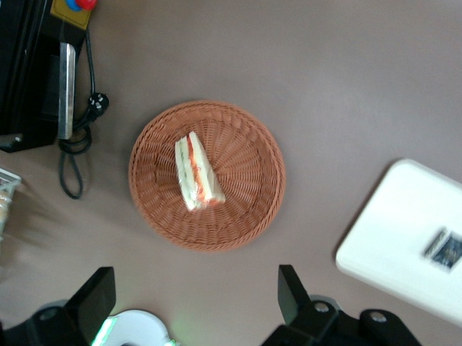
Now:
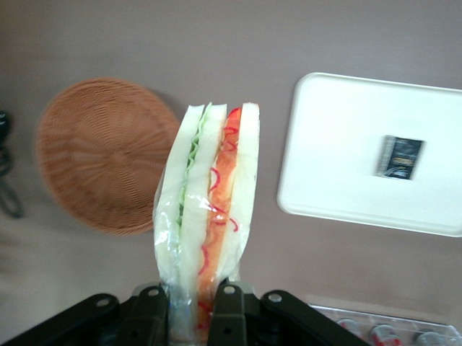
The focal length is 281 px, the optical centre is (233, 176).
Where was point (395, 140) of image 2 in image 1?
[451, 234]
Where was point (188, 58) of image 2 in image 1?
[306, 108]
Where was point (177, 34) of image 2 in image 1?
[305, 84]
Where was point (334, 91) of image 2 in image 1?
[417, 180]
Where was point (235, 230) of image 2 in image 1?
moved
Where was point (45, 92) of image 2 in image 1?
[155, 90]
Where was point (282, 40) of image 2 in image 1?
[393, 123]
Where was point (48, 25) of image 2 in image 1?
[185, 31]
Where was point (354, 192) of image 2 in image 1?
[400, 264]
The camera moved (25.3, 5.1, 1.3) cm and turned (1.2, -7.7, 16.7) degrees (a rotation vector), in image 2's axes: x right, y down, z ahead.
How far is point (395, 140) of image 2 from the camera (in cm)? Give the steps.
In image 1: (451, 234)
Lens distortion: small
Without the rotation = (451, 234) rotated by (-1.2, 7.7, -16.7) degrees = (529, 168)
Parallax in x = 529 − 395 = 134 px
Pixels from centre = 529 − 233 = 296 px
Depth = (focal length × move right − pixels from centre × move ahead) / parallax = (281 × 25.3 − 296 × 1.3) / 134 = (7109.3 − 384.8) / 134 = 6724.5 / 134 = 50.2 cm
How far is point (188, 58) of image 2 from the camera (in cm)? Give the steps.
In image 1: (306, 108)
Lens distortion: small
Without the rotation = (306, 108) rotated by (-1.2, 7.7, -16.7) degrees = (324, 87)
Parallax in x = 324 − 188 = 136 px
Pixels from centre = 324 − 233 = 91 px
Depth = (focal length × move right − pixels from centre × move ahead) / parallax = (281 × 25.3 − 91 × 1.3) / 136 = (7109.3 − 118.3) / 136 = 6991 / 136 = 51.4 cm
